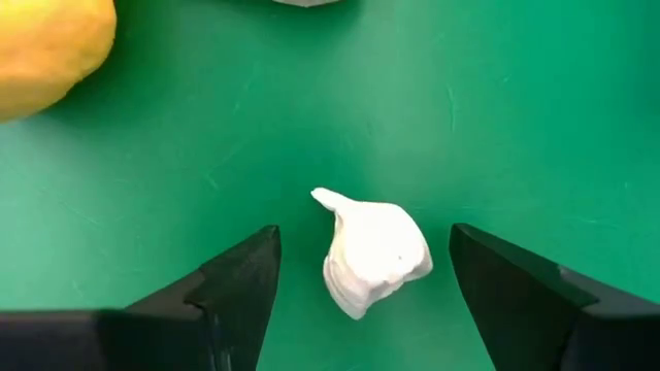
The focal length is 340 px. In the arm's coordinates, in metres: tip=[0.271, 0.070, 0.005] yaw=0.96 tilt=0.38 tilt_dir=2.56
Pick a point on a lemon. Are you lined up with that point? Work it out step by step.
Lemon: at (46, 52)
Going straight down, the gripper lands at: (361, 242)
Gap right in the picture ≈ -0.088 m
Gap up in the picture ≈ 0.054 m
Picture right, in the arm's axes = (cos(yaw), sin(yaw)) = (cos(0.96), sin(0.96)) = (0.574, 0.819)
Picture up, in the arm's axes = (-sin(yaw), cos(yaw)) = (-0.819, 0.574)
Move = gap right × picture right + gap up × picture up = -0.088 × (0.574, 0.819) + 0.054 × (-0.819, 0.574) = (-0.095, -0.041) m
New position = tip + move = (0.271, 0.070) + (-0.095, -0.041) = (0.176, 0.029) m
Distance to move = √((-0.095)² + (-0.041)²) = 0.103 m
Lined up (within 0.02 m)? 0.103 ≥ 0.02, so no
